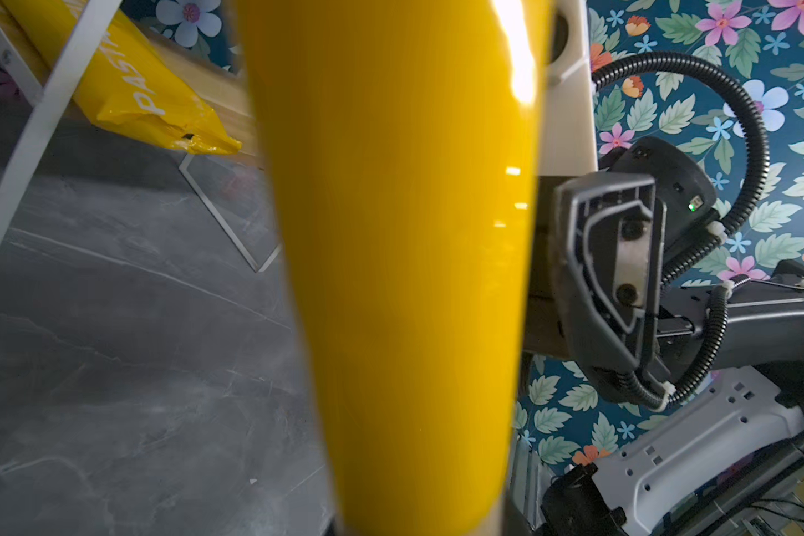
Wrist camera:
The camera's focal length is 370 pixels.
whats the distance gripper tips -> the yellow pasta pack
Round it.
The distance from the fingertips to the yellow pasta pack is 25 cm.
